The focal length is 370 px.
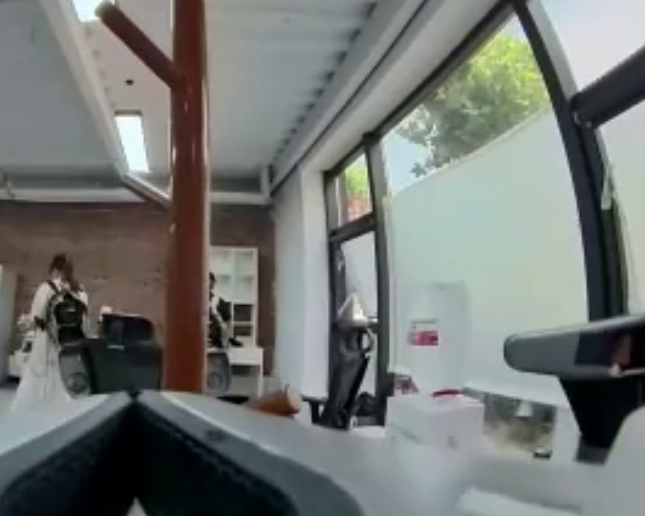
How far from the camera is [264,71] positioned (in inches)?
103.84

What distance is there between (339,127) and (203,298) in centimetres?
309.9

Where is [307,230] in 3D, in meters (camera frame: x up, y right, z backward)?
(0.289, -0.144, -3.987)

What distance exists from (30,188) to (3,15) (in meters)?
3.041

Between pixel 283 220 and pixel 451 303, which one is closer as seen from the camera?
pixel 451 303

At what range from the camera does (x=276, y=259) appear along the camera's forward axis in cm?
478.5

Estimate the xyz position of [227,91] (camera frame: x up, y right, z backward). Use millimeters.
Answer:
(1379, -694, -2818)

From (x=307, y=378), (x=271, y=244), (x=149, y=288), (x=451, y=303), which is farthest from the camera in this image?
(x=271, y=244)

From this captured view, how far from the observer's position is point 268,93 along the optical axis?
9.721 feet

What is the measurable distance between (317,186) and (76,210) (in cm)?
308.5

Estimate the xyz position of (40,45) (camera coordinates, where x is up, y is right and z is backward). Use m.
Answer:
(1.462, -1.733, -1.679)

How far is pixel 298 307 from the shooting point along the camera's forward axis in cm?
407.3

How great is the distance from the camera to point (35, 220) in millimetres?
3736

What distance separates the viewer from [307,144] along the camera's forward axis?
3603 millimetres

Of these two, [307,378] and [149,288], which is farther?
[149,288]

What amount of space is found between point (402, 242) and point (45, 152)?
3769 millimetres

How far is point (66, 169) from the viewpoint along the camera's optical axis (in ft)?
12.307

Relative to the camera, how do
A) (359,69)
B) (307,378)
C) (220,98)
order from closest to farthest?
1. (359,69)
2. (220,98)
3. (307,378)

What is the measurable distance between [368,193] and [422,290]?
191.1cm

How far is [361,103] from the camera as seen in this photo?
9.110 feet

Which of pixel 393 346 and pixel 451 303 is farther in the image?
pixel 393 346

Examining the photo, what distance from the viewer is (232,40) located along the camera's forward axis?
7.243ft

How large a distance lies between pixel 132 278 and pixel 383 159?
10.520ft
